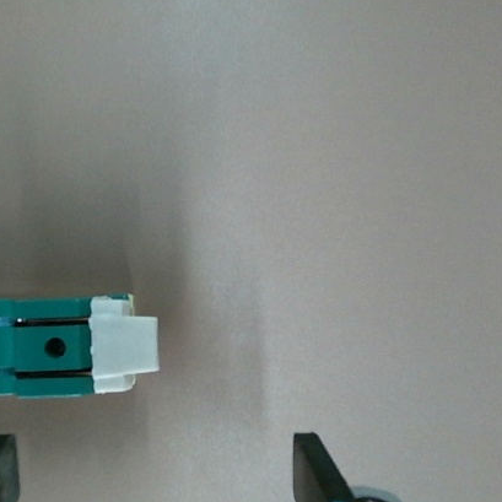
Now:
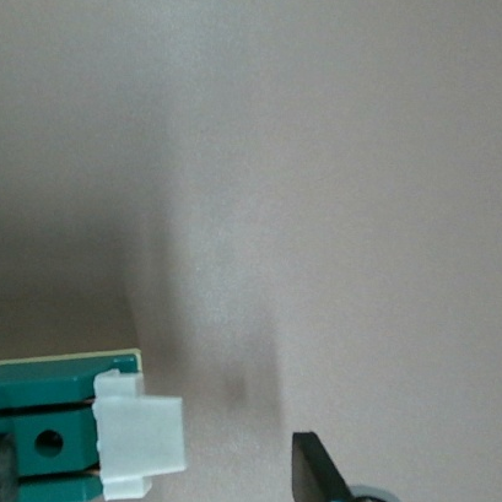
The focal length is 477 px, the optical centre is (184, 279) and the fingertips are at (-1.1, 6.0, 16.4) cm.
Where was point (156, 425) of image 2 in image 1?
[135, 336]
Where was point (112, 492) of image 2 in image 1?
[100, 387]
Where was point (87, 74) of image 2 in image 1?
[103, 74]
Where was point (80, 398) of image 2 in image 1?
[80, 315]
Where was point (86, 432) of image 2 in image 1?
[83, 341]
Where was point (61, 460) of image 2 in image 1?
[64, 361]
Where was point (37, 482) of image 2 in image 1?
[44, 378]
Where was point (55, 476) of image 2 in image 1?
[59, 374]
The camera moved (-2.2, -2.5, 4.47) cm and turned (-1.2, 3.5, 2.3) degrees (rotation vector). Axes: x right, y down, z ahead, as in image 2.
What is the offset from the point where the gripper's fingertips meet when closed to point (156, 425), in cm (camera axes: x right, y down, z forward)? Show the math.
Match in image 1: (135, 336)
Lens distortion: small
Without the rotation = (135, 336) rotated by (1.2, -3.5, -2.3) degrees = (108, 329)
Parallax in y = 329 - 425 = -96 px
Pixels from centre = 329 - 279 = 50 px
Depth = (focal length · move down - pixels from centre · move ahead) / parallax = (477 · (-2.5) - 50 · 4.47) / (-96) = (-1192.5 - 223.5) / (-96) = -1416 / (-96) = 14.8 cm
Right of the camera = (x - centre x) · depth / focal length = (156 - 184) · 14.8 / 477 = -0.9 cm
Down from the camera = (y - centre y) · depth / focal length = (425 - 279) · 14.8 / 477 = 4.5 cm
Offset = (right, down, depth) - fingertips = (-0.9, 4.5, 14.8) - (-1.1, 6.0, 16.4) = (0.2, -1.5, -1.6) cm
Between the fingers? maybe
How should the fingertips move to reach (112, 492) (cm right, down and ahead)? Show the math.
Match in image 1: (100, 387)
Lens distortion: small
Without the rotation = (100, 387) rotated by (1.2, -3.5, -2.3) degrees = (74, 382)
Parallax in y = 382 - 492 = -110 px
Pixels from centre = 382 - 279 = 103 px
Depth = (focal length · move down - pixels from centre · move ahead) / parallax = (477 · (-2.5) - 103 · 4.47) / (-110) = (-1192.5 - 460.41) / (-110) = -1652.91 / (-110) = 15.0 cm
Right of the camera = (x - centre x) · depth / focal length = (112 - 184) · 15.0 / 477 = -2.3 cm
Down from the camera = (y - centre y) · depth / focal length = (492 - 279) · 15.0 / 477 = 6.7 cm
Offset = (right, down, depth) - fingertips = (-2.3, 6.7, 15.0) - (-1.1, 6.0, 16.4) = (-1.2, 0.7, -1.4) cm
Between the fingers? yes
